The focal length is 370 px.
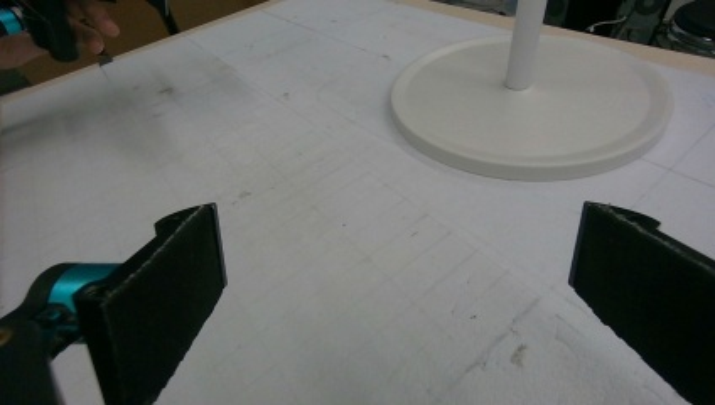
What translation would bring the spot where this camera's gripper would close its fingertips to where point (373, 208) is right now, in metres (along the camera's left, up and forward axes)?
(-0.002, 0.002, 0.125)

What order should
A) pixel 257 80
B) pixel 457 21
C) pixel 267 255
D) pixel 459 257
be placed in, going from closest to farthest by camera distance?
1. pixel 459 257
2. pixel 267 255
3. pixel 257 80
4. pixel 457 21

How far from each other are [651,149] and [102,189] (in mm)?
406

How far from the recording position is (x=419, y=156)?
26.8cm

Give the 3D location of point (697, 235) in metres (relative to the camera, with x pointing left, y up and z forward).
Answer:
(-0.176, -0.017, 0.188)

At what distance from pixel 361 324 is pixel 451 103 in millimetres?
193

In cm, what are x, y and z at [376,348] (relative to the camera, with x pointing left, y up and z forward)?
(-0.9, -6.9, 17.2)

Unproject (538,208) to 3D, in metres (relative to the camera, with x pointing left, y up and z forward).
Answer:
(-0.108, -0.004, 0.217)

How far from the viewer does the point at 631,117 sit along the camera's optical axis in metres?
0.247

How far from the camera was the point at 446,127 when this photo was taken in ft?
0.892

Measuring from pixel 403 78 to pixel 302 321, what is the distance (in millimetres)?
240

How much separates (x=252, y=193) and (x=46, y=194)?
189 millimetres

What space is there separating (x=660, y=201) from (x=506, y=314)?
11.9 cm

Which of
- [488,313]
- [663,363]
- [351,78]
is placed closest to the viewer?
[663,363]

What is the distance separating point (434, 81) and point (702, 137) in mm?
190

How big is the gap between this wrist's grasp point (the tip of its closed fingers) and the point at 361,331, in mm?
87

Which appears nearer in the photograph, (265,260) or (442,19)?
(265,260)

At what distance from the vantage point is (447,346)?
167 mm

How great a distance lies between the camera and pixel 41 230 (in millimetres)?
272

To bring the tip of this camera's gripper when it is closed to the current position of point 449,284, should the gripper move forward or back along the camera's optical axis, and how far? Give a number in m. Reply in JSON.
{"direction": "forward", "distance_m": 0.078}

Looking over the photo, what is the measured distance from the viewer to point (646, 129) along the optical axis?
237 mm

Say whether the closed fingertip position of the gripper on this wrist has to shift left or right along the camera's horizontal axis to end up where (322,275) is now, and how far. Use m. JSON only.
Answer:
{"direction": "left", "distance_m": 0.028}

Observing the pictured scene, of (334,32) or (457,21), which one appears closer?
(457,21)

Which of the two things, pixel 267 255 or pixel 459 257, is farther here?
pixel 267 255

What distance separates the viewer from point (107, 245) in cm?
25.0

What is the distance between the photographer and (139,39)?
5.594 feet

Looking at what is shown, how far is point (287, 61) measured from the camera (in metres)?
0.428
